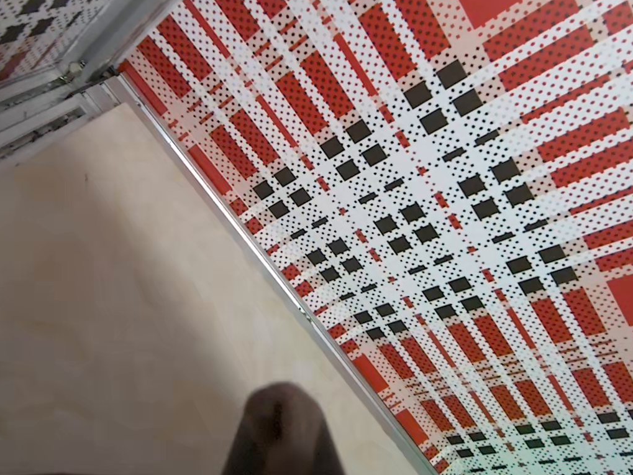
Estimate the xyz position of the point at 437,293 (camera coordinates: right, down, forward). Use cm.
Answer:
(14.7, 6.1, 54.7)

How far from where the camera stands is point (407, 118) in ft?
1.392

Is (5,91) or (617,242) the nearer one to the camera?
(5,91)

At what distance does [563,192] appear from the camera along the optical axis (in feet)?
1.445

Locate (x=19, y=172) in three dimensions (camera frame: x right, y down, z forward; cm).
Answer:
(-21.9, -4.5, 28.5)

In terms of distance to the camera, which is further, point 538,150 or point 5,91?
point 538,150

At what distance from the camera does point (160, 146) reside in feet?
1.380

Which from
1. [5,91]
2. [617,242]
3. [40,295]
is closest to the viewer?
[40,295]

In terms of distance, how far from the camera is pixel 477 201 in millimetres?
464

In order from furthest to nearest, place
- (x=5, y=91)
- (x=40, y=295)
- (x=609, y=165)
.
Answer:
(x=609, y=165) > (x=5, y=91) > (x=40, y=295)

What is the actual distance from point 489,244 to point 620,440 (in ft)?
1.121

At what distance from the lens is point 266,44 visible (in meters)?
0.401

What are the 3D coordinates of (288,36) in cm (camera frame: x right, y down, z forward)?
(-2.8, -18.6, 39.4)

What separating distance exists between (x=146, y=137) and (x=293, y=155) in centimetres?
16.0

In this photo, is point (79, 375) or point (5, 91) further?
point (5, 91)

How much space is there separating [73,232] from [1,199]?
5.2 cm

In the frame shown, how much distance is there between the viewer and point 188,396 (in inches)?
13.53

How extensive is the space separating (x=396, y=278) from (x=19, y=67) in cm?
46.2

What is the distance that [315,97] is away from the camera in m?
0.427

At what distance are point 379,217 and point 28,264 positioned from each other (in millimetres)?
356

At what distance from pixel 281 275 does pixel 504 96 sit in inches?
12.69

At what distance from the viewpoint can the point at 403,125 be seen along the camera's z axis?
42.9cm

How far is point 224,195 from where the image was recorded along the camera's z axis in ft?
1.696
